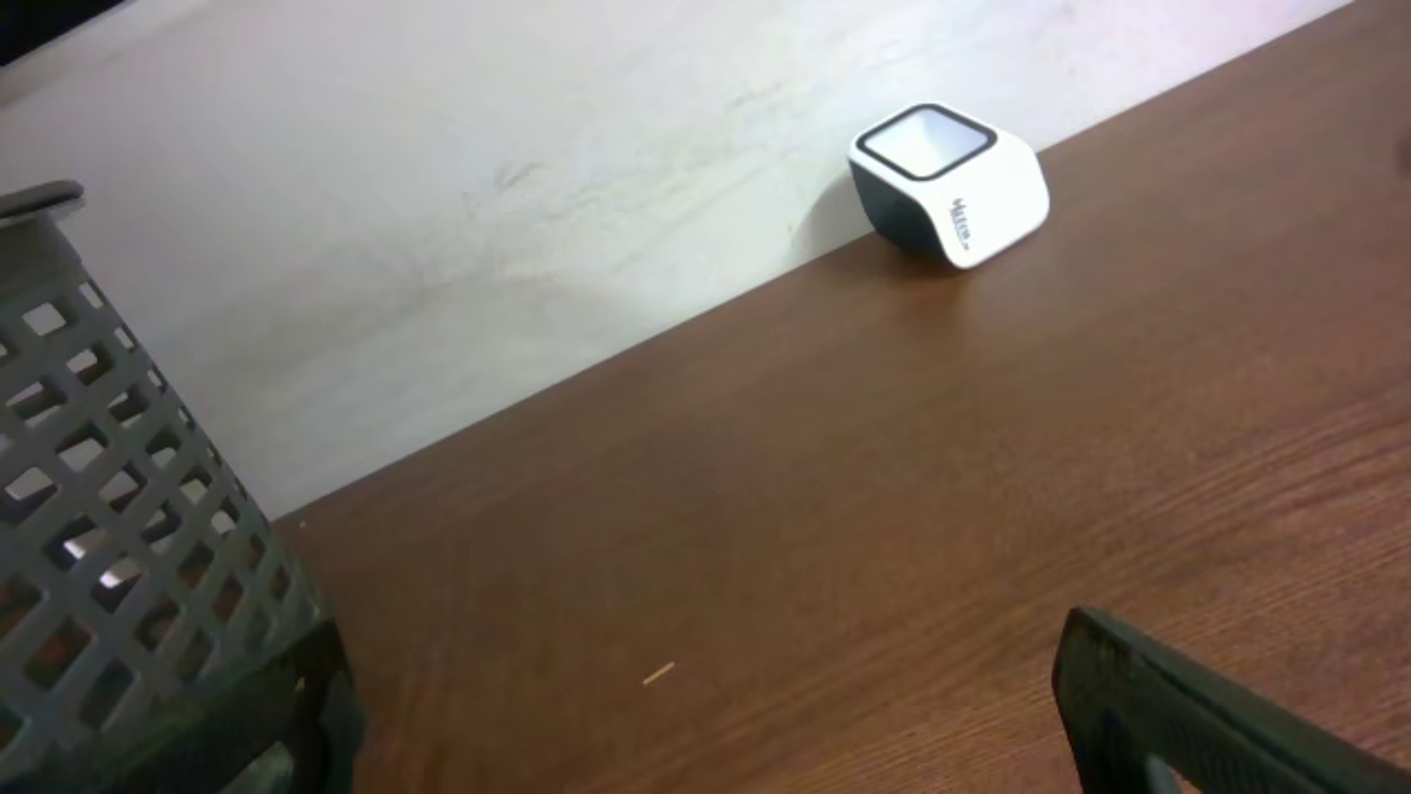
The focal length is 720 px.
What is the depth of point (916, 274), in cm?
51.6
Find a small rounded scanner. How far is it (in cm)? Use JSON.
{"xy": [949, 175], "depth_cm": 47.3}
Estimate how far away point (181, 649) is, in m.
0.295
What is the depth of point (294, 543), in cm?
57.0
